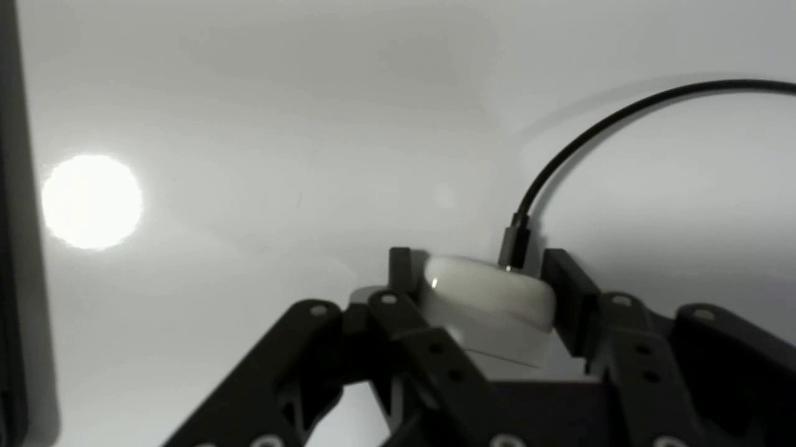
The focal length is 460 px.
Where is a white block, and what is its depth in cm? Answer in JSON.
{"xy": [491, 304], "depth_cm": 14.9}
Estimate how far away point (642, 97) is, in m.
0.184
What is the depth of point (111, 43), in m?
0.173
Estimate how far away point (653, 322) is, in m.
0.122
